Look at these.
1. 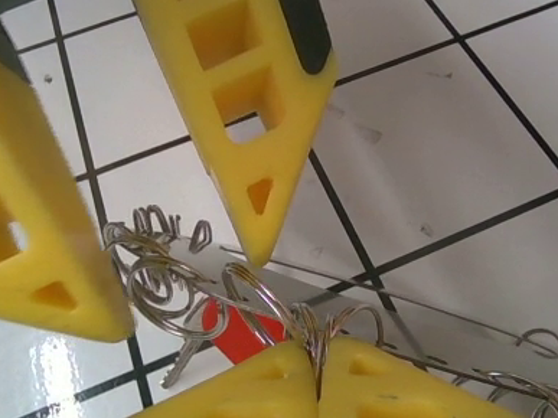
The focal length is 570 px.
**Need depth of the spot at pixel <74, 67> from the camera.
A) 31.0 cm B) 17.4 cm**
A)

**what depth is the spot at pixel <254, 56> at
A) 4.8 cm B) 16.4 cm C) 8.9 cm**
C)

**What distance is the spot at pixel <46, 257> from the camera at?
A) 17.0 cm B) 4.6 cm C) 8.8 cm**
C)

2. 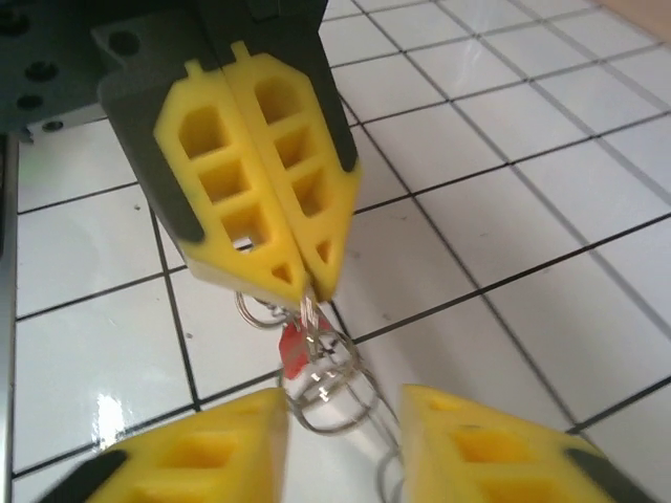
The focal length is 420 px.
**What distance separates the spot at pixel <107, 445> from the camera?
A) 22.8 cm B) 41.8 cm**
A)

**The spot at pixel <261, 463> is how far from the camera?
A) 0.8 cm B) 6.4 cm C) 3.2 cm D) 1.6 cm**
B)

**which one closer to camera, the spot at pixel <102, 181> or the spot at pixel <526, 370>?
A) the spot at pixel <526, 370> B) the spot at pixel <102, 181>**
A)

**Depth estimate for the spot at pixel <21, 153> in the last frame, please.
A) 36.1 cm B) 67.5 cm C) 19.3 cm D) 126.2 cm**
A)

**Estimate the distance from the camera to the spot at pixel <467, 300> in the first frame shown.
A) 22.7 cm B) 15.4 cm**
A)

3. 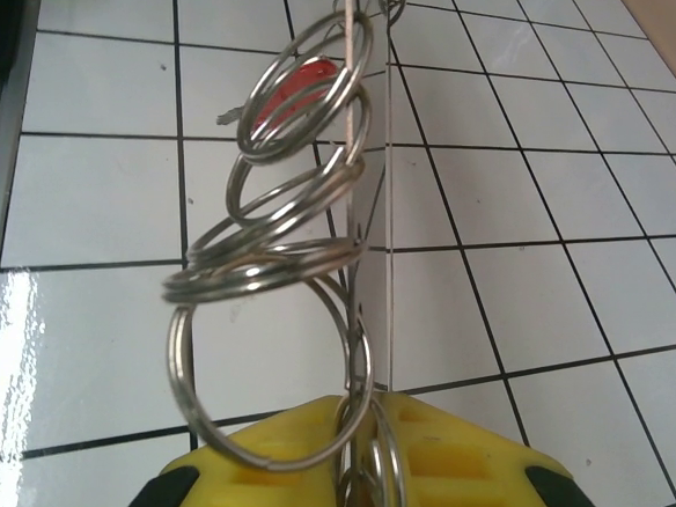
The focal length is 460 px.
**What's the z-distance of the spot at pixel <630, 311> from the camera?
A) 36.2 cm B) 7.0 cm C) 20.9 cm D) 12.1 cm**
A)

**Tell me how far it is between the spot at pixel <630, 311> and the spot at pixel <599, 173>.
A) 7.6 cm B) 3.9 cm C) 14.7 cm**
C)

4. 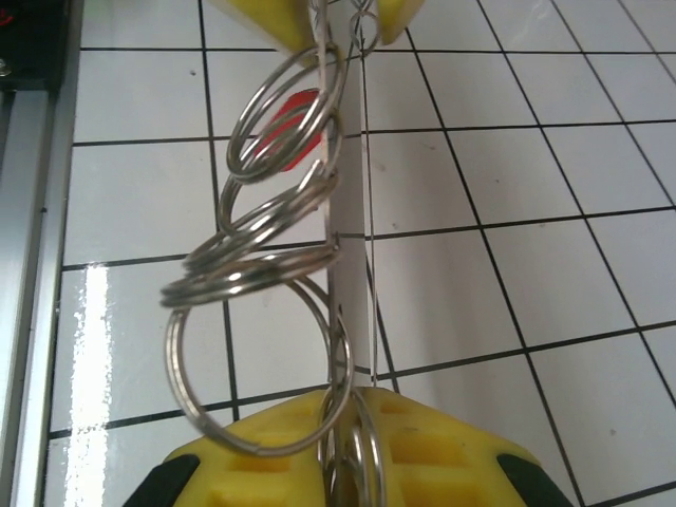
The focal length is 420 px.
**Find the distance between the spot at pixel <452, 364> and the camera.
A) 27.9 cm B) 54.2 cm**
A)

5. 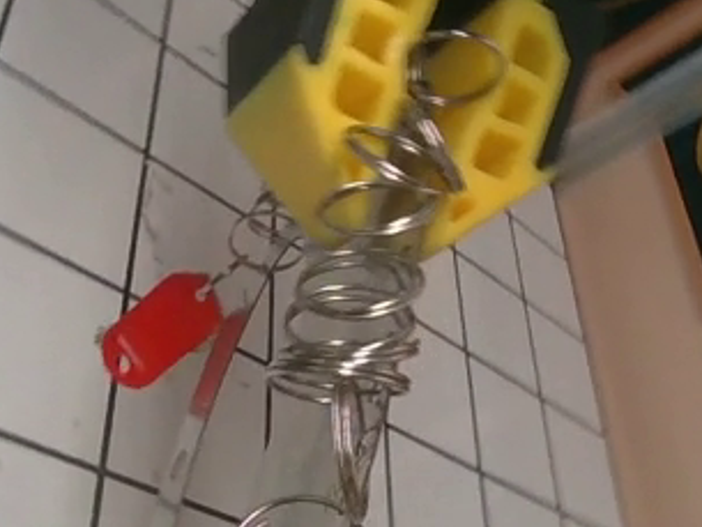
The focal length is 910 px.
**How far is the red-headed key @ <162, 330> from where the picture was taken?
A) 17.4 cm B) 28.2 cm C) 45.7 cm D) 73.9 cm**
C)

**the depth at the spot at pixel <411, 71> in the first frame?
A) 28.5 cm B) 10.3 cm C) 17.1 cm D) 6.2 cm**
A)

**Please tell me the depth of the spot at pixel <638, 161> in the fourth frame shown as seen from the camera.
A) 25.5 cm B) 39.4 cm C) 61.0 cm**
B)

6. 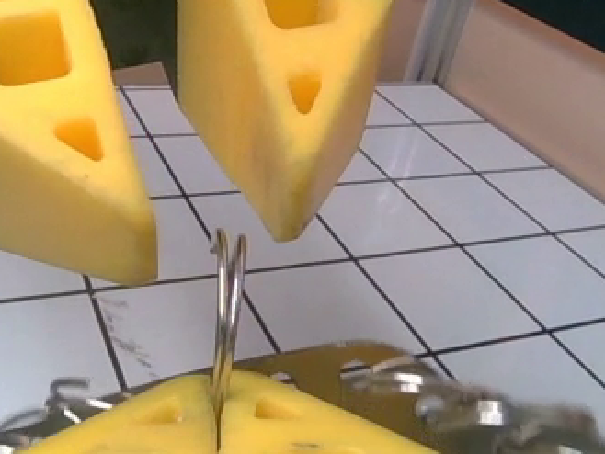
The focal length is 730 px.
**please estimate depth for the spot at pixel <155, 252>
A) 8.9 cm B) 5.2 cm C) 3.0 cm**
A)

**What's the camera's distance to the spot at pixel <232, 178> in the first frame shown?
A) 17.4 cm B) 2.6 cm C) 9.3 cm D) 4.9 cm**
C)

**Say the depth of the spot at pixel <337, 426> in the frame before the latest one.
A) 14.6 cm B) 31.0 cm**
A)

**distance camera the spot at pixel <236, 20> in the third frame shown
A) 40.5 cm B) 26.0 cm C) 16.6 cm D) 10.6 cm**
A)

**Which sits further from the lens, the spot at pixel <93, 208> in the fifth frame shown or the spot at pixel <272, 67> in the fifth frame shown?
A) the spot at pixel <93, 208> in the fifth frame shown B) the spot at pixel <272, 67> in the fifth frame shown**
A)

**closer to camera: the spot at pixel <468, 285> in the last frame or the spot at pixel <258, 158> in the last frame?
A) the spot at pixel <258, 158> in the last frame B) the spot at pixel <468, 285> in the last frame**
A)

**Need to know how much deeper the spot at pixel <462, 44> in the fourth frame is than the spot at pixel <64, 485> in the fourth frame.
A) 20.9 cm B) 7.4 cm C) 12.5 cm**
A)

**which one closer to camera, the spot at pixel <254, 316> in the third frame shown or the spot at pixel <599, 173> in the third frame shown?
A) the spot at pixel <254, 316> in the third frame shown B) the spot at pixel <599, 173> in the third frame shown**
A)

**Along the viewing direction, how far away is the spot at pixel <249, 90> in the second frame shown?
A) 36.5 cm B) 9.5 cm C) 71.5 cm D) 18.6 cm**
B)

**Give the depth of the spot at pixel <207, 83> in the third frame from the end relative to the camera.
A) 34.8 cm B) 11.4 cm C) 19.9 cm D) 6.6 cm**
A)

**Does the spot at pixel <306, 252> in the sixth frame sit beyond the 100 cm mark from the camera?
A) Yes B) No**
B)

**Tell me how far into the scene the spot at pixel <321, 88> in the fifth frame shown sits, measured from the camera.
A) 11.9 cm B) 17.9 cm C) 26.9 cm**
B)

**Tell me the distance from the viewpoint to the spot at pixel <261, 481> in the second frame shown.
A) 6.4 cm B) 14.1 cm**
A)

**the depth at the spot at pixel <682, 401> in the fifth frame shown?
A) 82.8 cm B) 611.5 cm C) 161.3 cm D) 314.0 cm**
A)

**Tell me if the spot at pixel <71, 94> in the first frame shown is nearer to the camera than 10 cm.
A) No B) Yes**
A)

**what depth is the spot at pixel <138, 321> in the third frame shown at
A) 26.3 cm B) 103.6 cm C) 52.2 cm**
A)

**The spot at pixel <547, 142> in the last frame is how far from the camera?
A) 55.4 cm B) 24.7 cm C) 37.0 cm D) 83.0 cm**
D)

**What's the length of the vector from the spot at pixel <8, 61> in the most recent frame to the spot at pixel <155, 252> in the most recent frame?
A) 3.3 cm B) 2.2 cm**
A)

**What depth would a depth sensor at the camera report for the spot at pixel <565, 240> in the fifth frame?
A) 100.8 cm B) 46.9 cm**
A)

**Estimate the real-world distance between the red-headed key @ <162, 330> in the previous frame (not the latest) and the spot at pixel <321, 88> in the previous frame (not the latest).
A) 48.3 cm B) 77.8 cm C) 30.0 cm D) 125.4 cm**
C)

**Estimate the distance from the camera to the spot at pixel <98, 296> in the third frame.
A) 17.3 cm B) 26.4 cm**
B)

